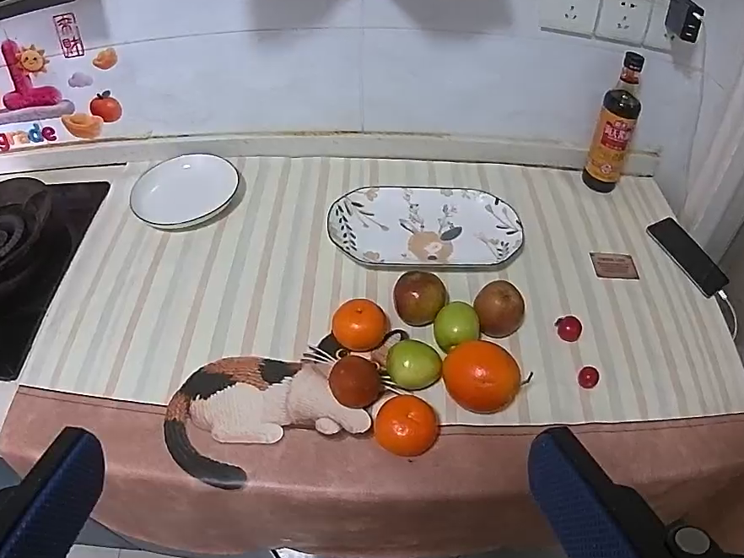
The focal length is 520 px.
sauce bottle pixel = (612, 132)
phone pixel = (687, 258)
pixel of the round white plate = (142, 203)
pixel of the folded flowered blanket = No folded flowered blanket in this image.
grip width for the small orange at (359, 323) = 6.4 cm.
